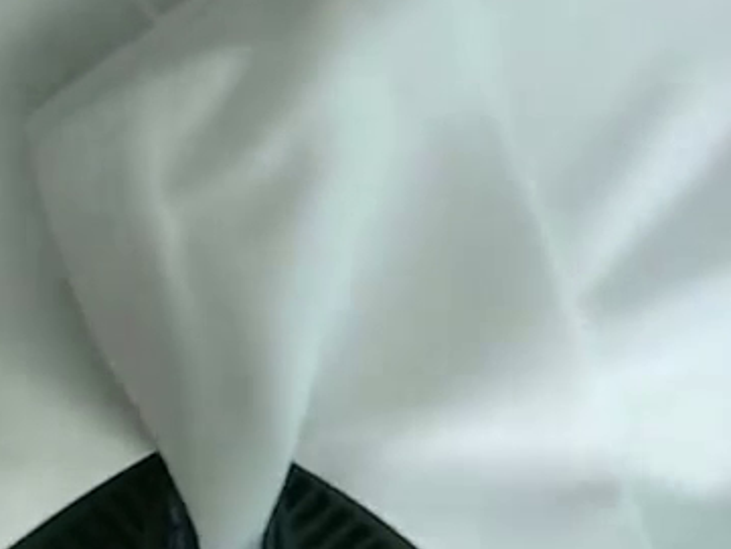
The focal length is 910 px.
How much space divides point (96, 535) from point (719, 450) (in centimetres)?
8.1

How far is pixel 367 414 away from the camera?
12.1 centimetres

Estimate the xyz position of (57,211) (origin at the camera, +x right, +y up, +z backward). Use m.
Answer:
(-0.035, 0.007, -0.103)

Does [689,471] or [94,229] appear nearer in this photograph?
[94,229]

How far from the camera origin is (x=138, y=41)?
98 mm

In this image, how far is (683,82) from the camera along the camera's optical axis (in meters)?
0.107

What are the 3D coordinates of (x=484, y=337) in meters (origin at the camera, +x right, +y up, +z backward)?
(0.015, -0.008, -0.117)

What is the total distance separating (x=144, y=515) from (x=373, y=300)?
0.039 metres

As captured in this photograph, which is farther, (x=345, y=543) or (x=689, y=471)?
(x=689, y=471)

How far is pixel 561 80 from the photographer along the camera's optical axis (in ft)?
0.348

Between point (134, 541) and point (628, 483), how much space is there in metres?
0.066

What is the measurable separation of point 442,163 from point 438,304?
0.018 metres

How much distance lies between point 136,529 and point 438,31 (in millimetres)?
67

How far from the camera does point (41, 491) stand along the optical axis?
4.53 inches

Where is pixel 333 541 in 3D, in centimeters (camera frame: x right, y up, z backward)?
(-0.4, -3.1, -10.6)

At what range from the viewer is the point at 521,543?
12.9cm

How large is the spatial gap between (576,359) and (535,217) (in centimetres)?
2.0

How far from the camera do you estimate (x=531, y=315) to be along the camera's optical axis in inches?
4.57

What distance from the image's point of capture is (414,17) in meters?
0.101

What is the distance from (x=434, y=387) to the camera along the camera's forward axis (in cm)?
12.0

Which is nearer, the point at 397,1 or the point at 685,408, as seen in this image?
the point at 397,1
